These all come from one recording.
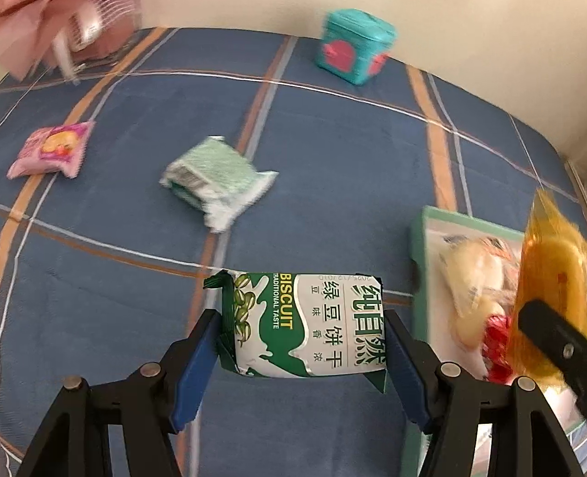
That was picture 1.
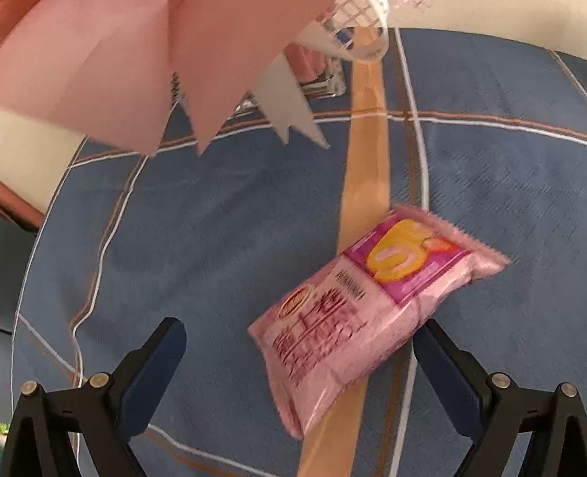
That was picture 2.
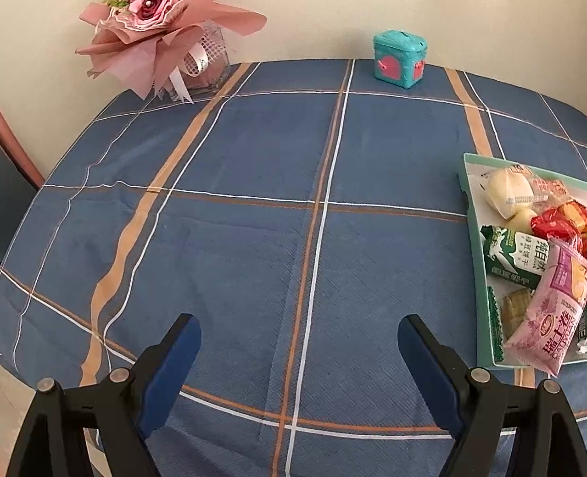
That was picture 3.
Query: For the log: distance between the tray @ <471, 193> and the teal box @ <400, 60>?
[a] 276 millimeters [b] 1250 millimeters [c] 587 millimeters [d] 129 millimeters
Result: a
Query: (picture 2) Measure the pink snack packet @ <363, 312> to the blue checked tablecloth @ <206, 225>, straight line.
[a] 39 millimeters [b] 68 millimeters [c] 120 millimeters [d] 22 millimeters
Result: c
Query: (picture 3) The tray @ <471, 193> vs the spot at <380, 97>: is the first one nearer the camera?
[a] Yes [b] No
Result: a
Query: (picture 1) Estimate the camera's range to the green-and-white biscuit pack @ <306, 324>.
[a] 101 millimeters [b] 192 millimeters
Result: a
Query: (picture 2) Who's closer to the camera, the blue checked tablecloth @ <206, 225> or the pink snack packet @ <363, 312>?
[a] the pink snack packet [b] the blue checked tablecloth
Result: a
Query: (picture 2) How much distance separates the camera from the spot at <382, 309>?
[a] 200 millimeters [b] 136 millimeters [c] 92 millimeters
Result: c
